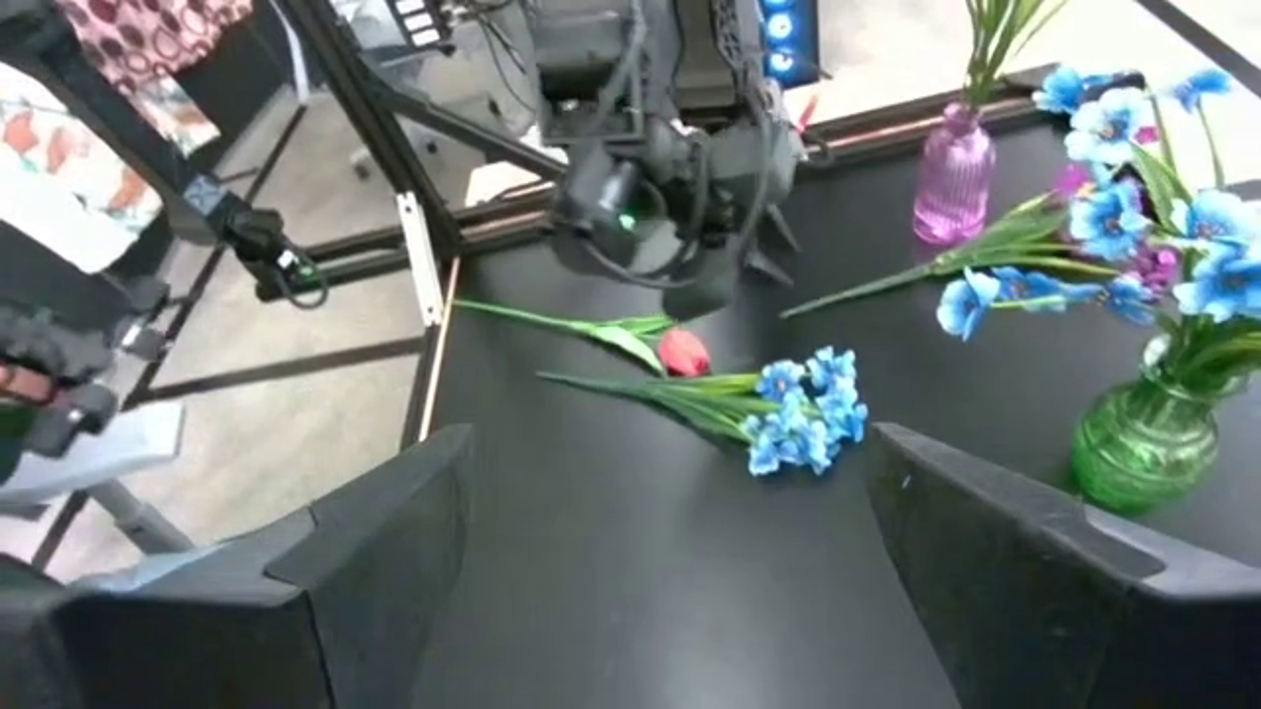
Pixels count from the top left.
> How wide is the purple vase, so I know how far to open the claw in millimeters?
I'd say 58 mm.
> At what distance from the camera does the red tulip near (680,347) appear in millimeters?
I'd say 589 mm.
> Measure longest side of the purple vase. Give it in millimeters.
I'd put the purple vase at 127 mm.
